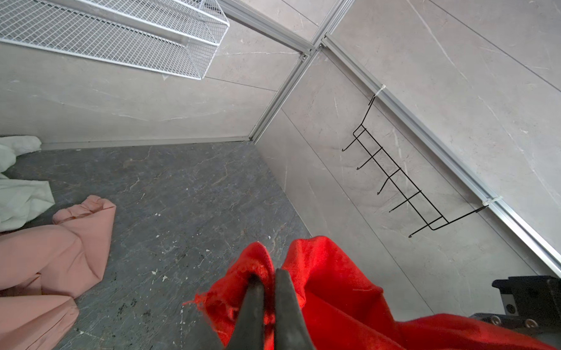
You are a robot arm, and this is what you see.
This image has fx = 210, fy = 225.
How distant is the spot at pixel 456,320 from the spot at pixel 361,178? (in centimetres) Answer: 62.1 centimetres
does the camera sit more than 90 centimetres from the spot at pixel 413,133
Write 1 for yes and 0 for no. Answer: 0
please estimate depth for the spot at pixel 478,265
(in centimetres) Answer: 57.5 centimetres
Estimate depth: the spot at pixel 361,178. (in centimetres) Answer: 72.6 centimetres
